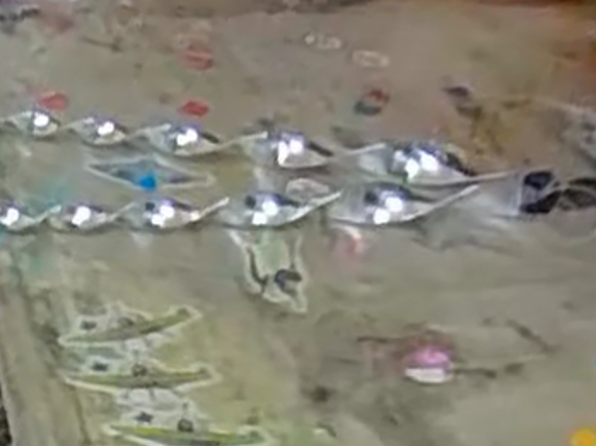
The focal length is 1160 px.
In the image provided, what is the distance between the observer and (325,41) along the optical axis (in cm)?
79.3

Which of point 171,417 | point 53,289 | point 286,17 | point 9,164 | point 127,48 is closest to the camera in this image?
point 171,417

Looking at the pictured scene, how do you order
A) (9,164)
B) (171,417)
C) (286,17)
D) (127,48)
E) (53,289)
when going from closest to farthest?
(171,417) < (53,289) < (9,164) < (127,48) < (286,17)

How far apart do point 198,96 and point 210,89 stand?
0.03m

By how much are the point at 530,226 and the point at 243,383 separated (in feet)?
0.69

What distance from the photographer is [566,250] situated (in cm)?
60.5

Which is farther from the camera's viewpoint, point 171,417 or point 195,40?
point 195,40

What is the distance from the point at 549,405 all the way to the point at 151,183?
224mm

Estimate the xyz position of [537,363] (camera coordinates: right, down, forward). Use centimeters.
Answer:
(10.2, 6.1, 51.6)

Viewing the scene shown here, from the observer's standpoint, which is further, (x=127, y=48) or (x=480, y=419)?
(x=127, y=48)

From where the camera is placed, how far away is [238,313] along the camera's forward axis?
513 mm

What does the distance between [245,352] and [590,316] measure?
16.6 cm

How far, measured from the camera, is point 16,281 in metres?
0.50

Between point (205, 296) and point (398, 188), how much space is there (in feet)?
0.47

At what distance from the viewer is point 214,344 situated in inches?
19.32

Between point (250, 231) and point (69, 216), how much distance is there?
3.55 inches

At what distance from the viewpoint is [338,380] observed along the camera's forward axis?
0.49 meters

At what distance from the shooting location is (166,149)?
62.6cm

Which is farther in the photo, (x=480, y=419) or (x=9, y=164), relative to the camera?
(x=9, y=164)

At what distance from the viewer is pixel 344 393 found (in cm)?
48.0

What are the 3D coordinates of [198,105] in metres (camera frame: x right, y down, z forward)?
(-0.058, -0.069, 0.684)

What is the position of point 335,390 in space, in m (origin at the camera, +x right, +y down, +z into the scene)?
(0.015, 0.069, 0.481)

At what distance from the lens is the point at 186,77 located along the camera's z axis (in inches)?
28.17
